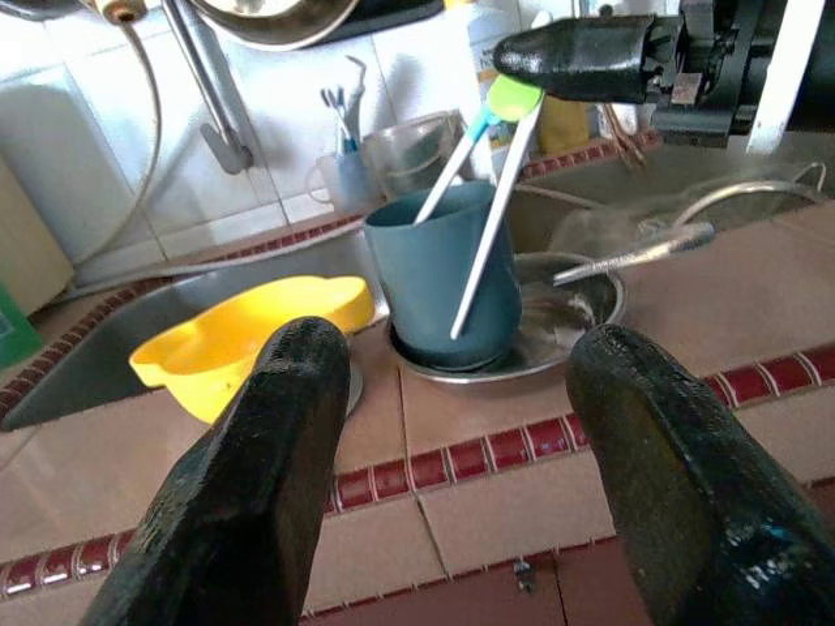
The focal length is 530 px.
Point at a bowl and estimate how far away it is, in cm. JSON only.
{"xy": [201, 357], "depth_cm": 33.5}
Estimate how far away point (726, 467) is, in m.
0.062
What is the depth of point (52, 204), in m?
0.722
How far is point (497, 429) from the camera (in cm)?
26.4
